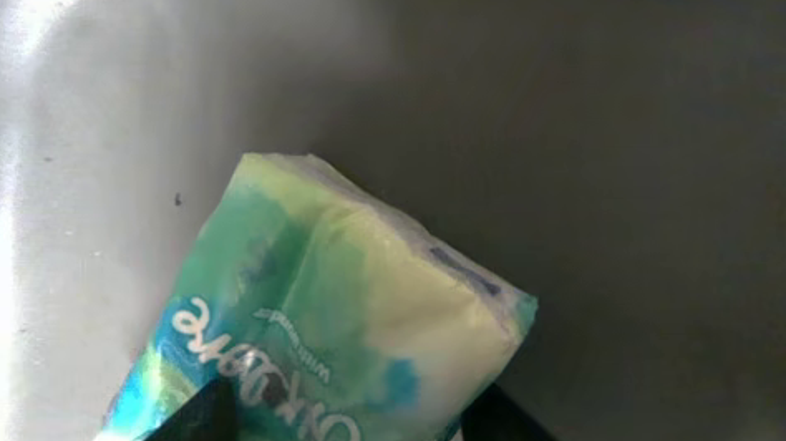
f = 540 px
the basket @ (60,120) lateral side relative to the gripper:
Left
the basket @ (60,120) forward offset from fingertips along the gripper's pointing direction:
4.4 centimetres
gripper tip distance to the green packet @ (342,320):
2.9 centimetres
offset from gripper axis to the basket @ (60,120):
Left 6.2 centimetres, up 4.0 centimetres
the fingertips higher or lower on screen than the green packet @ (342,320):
Lower
